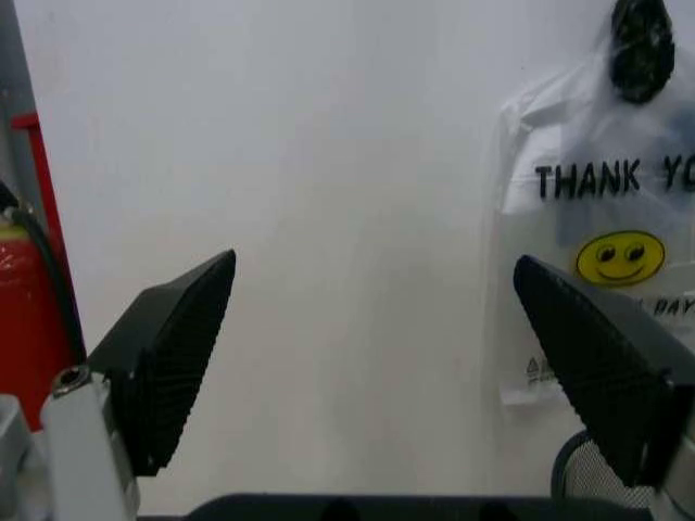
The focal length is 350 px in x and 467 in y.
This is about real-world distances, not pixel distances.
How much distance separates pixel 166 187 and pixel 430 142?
0.38m

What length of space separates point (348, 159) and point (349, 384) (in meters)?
0.26

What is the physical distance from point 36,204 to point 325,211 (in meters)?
0.47

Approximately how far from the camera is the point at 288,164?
1.640 feet

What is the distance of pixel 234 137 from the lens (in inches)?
19.64

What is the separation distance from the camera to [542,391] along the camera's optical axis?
1.695ft

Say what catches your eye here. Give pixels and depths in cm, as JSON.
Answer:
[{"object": "bag", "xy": [592, 270], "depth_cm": 47.1}]

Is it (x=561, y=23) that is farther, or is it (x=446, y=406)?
(x=446, y=406)

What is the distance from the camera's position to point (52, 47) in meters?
0.49

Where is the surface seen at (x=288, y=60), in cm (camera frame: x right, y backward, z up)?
(-8.0, -47.4, 20.6)

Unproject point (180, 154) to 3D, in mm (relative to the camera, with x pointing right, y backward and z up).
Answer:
(-241, -509, 119)

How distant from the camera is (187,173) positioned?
1.685 feet

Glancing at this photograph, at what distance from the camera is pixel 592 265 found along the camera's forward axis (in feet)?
1.54

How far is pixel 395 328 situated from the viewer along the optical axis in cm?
53.0

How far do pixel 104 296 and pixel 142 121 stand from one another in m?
0.22

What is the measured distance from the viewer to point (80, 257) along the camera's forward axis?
551mm

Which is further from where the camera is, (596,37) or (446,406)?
(446,406)
